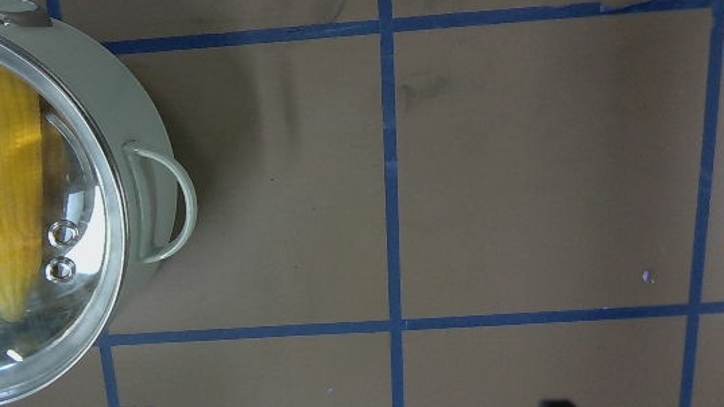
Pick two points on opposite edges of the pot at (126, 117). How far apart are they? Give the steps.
Real span ≈ 24.9 cm
Edges: (28, 0), (28, 395)
Span in the image = 395 − 0 = 395 px
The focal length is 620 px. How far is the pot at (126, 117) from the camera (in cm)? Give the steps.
Depth = focal length × real span ÷ span in the image = 620 × 24.9 ÷ 395 = 39.1 cm
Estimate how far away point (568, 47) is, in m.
0.452
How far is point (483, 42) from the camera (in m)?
0.454
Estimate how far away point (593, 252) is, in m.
0.489
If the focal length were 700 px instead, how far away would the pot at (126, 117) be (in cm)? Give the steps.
Depth = focal length × real span ÷ span in the image = 700 × 24.9 ÷ 395 = 44.1 cm
